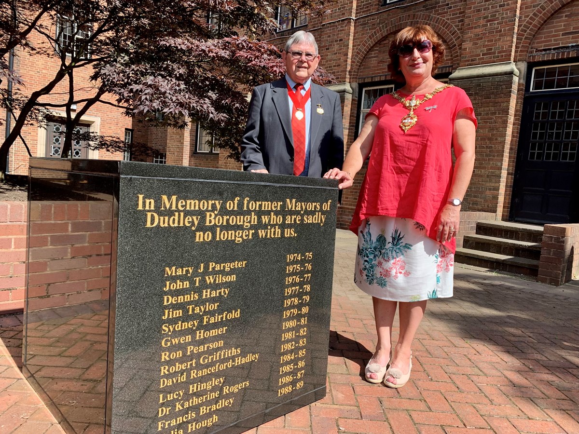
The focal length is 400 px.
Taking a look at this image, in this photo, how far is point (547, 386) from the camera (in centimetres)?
278

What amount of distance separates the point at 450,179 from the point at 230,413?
1.83 meters

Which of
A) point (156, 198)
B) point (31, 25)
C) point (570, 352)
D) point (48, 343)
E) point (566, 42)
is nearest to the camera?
point (156, 198)

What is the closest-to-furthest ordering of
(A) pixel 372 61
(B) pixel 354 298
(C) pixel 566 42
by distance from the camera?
(B) pixel 354 298, (C) pixel 566 42, (A) pixel 372 61

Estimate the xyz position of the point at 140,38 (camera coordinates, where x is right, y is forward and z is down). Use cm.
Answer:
(-219, 591, -263)

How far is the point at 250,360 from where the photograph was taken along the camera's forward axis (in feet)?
6.54

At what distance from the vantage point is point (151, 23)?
19.1 feet

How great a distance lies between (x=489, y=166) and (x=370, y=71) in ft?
13.9

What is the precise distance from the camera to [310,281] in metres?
2.25

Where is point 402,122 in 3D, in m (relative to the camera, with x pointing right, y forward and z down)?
(0.70, 2.48, -0.59)

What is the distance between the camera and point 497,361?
3.15 metres

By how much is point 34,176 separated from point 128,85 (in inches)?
134

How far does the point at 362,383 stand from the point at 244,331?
3.72 feet

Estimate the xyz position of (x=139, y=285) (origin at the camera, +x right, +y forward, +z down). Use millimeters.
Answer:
(-582, 1556, 267)

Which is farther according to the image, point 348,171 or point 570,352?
point 570,352

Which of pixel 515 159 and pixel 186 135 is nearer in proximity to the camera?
pixel 515 159

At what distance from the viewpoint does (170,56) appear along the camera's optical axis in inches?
228

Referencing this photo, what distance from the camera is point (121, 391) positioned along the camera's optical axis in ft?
5.09

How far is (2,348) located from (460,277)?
235 inches

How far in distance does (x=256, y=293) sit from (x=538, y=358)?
8.74 ft

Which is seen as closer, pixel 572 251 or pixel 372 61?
pixel 572 251

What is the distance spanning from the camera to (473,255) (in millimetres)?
7391

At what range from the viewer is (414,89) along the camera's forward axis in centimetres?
257
